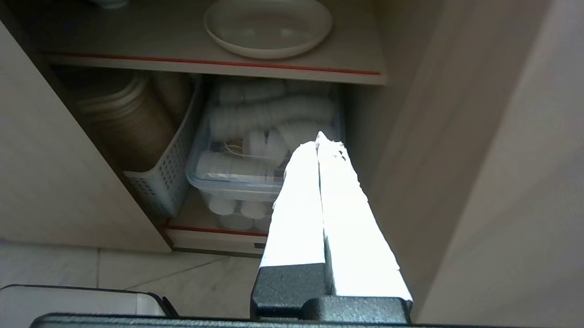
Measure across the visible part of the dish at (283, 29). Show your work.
Actual size ≈ 19.5 cm
Edge pixels: (205, 29), (331, 29)
Size in pixels = 331 - 205 = 126 px
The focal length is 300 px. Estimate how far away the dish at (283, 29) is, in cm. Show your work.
Depth = focal length * actual size / size in pixels = 300 * 19.5 / 126 = 46.4 cm
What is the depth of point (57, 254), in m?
0.745
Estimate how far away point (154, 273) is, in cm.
72.4
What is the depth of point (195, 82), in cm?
74.5
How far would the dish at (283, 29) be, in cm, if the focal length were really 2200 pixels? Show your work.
Depth = focal length * actual size / size in pixels = 2200 * 19.5 / 126 = 340.5 cm
